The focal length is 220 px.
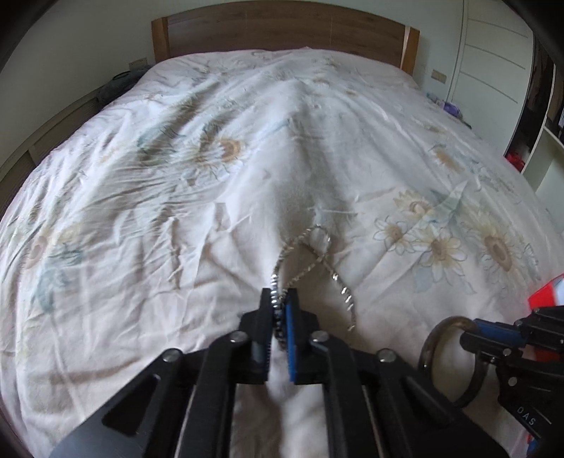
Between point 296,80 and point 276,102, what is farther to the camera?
point 296,80

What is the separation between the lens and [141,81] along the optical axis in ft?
2.55

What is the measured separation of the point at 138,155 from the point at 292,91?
0.36m

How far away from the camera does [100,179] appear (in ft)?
0.59

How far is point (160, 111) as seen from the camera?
36.5cm

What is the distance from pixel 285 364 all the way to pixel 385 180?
20.2 centimetres

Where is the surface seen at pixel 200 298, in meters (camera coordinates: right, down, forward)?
(-0.044, 0.037, 0.107)

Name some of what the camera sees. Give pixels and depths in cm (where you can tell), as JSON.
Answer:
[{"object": "silver chain", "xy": [311, 263]}, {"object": "brown bangle", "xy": [429, 348]}, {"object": "bedspread", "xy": [176, 198], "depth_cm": 18.5}, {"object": "red box", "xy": [546, 291]}]

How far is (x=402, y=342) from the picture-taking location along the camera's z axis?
0.365ft

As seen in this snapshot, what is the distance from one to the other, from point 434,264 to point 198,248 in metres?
0.18

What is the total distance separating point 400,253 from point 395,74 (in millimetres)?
1225

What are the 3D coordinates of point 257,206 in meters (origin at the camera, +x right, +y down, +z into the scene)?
(-0.017, -0.016, 0.150)

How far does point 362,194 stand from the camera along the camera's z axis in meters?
0.20

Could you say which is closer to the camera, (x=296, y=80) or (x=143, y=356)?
(x=143, y=356)

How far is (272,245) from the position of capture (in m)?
0.13

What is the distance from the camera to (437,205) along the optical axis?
19.1 centimetres

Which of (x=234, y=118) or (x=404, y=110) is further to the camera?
(x=404, y=110)

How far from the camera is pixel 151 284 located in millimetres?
121
